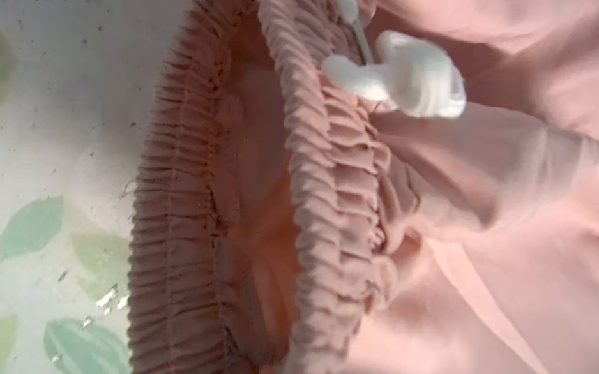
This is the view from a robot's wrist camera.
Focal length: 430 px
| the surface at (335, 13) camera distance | 11.5 cm. |
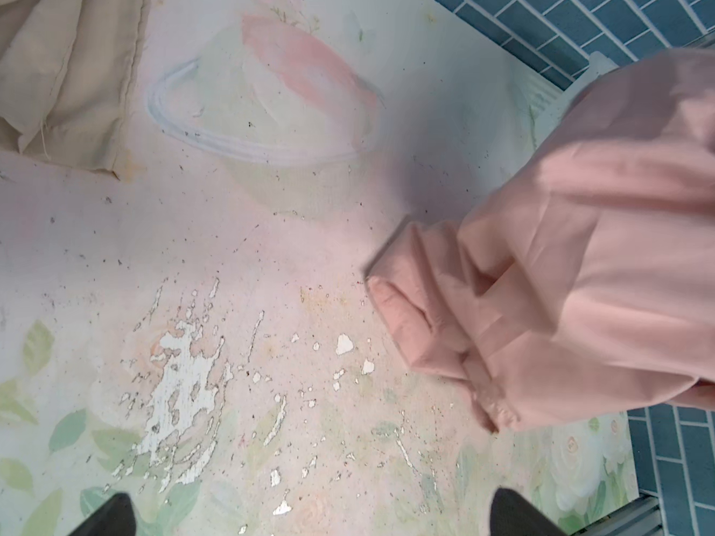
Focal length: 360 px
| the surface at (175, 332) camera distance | 25.7 cm. |
